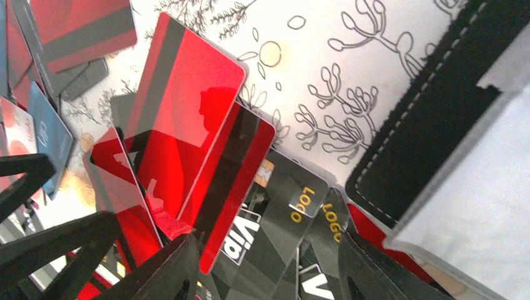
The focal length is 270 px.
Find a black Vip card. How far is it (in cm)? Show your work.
Position in the image: (271, 224)
Endpoints: (235, 219), (296, 252)
Size in the image = sqrt((296 - 235)**2 + (252 - 219)**2) = 69 px
Real size ~ 3.0 cm
Distance from the camera = focal length * real size / size in the image = 270 * 3.0 / 69 = 11.7 cm
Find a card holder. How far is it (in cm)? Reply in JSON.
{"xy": [444, 103], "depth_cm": 6.9}
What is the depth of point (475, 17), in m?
0.064
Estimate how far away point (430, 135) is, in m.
0.073
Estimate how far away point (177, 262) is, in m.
0.076
